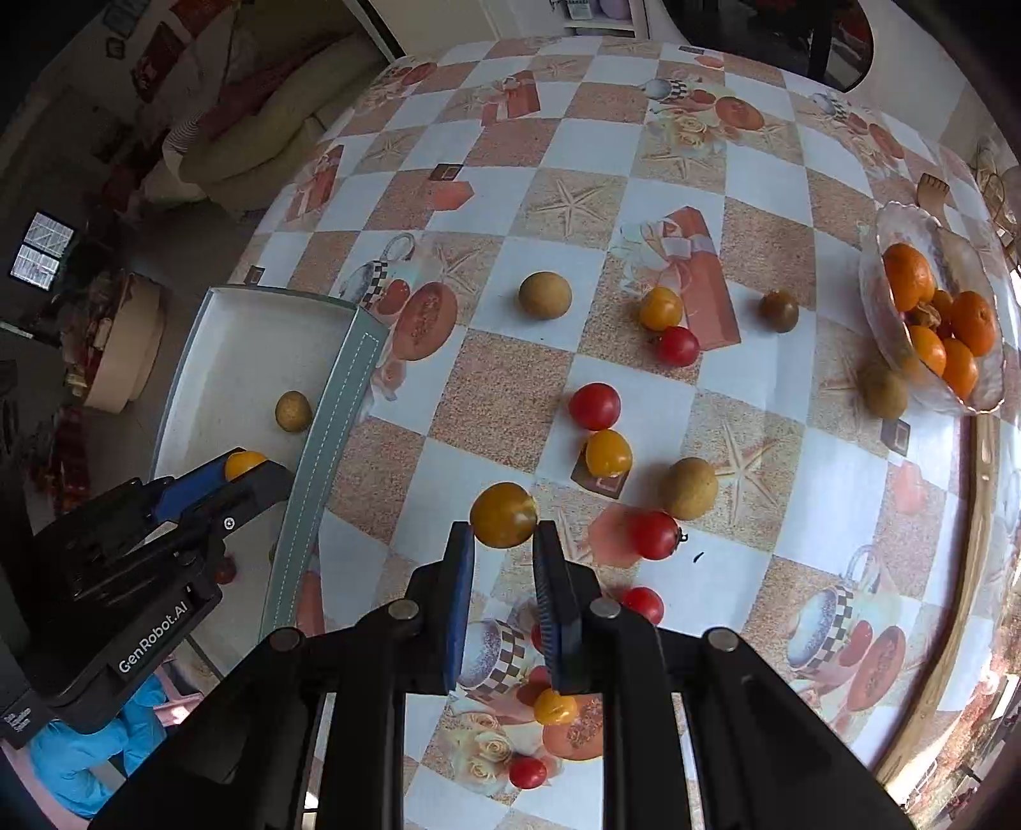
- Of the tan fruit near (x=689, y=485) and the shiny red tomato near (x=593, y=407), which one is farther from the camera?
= shiny red tomato
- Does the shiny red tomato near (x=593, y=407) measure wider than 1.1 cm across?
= yep
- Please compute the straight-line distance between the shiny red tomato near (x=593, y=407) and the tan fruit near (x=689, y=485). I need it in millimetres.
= 55
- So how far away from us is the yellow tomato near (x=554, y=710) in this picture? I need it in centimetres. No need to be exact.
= 15
